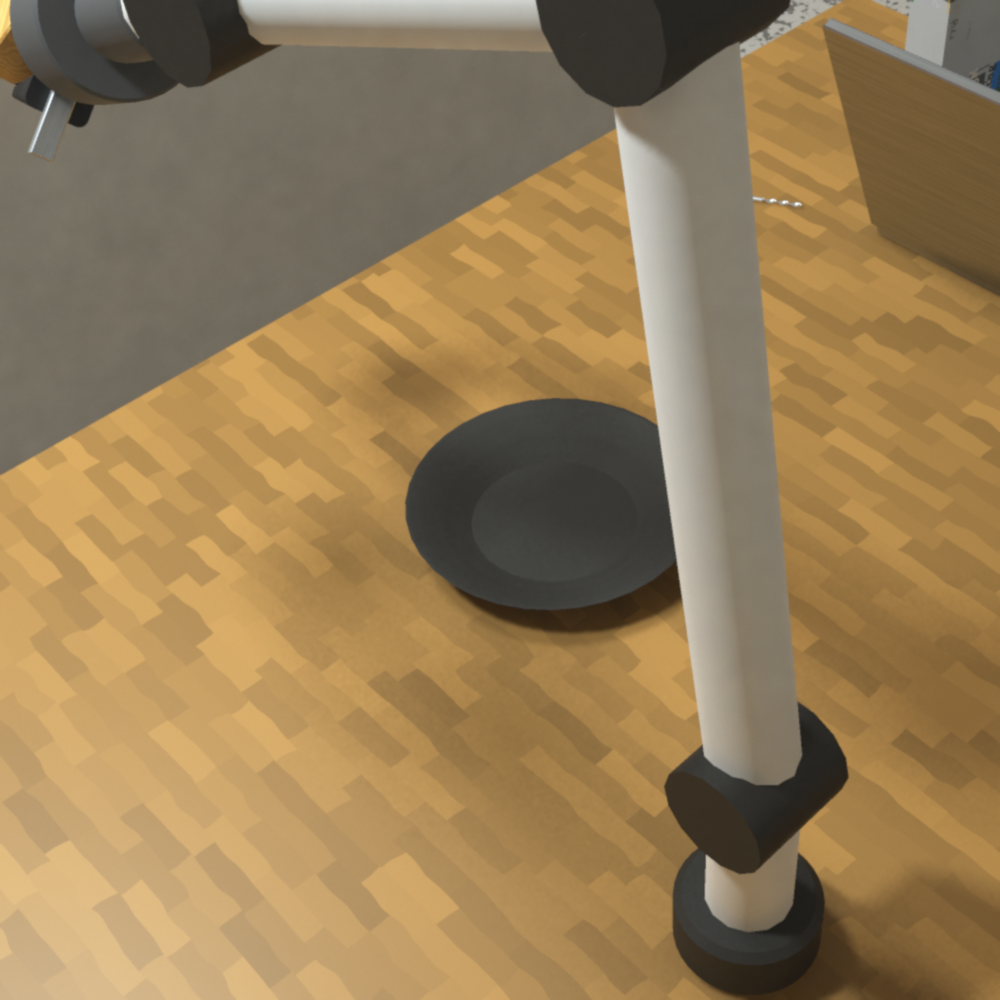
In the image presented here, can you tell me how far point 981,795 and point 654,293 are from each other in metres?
0.417

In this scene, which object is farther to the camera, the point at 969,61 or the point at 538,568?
the point at 969,61

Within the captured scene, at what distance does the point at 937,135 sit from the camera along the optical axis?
3.394 feet

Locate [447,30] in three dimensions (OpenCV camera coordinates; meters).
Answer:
(-0.017, -0.148, 0.543)

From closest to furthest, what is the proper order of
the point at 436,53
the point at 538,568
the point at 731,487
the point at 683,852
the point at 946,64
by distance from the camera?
the point at 731,487, the point at 683,852, the point at 538,568, the point at 946,64, the point at 436,53

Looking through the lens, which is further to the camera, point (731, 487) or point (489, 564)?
point (489, 564)

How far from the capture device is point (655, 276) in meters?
0.560

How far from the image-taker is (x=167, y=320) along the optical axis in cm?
149.3

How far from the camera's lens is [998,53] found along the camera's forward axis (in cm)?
121.2

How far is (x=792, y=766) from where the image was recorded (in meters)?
0.707

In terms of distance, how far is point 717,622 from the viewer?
650 mm

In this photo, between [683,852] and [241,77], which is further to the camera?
[241,77]

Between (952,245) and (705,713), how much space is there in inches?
21.63

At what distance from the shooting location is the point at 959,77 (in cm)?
97.8

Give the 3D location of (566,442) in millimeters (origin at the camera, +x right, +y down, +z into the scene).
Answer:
(41, -35, 1054)

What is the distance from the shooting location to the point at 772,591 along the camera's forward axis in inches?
25.41

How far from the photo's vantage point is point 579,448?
1.051m

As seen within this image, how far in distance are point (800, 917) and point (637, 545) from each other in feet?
0.891

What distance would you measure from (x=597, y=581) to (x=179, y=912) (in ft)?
0.959

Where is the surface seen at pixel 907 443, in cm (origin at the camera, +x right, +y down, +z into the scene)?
(24.8, -3.4, 104.7)

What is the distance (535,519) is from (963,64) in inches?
18.42

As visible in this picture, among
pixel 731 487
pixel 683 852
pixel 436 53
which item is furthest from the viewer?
pixel 436 53

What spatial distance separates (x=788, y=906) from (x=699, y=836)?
78mm
